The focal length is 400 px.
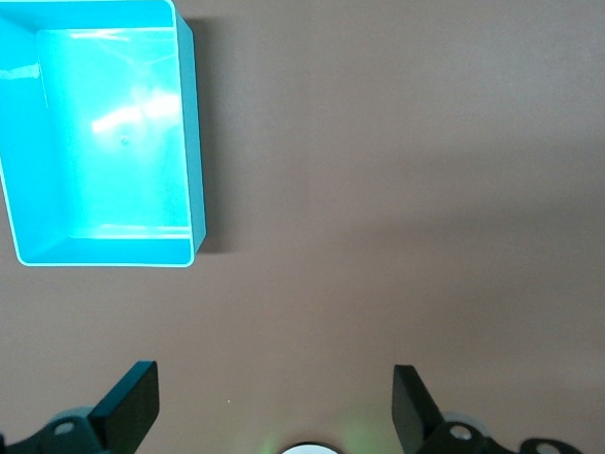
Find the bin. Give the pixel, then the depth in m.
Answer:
(190, 139), 0.549 m

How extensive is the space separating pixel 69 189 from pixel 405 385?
63.4 centimetres

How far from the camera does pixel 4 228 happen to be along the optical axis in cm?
62.9

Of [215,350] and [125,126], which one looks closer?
[125,126]

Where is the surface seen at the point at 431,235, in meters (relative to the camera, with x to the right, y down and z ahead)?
(0.198, 0.014, 0.613)

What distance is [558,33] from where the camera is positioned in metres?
0.54

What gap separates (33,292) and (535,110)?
829mm

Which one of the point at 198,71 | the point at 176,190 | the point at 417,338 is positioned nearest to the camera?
the point at 198,71

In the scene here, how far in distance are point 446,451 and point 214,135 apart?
549mm

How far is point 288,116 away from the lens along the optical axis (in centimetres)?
57.7

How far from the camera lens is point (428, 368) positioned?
0.67m

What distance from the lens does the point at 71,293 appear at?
25.70 inches

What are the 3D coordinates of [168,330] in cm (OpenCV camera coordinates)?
(-22.5, 17.4, 66.4)

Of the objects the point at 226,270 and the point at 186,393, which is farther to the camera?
the point at 186,393

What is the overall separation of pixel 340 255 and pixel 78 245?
0.40 meters

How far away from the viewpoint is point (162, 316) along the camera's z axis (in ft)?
2.16

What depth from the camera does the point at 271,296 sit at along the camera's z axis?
644 millimetres

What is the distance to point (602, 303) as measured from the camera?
2.076 ft
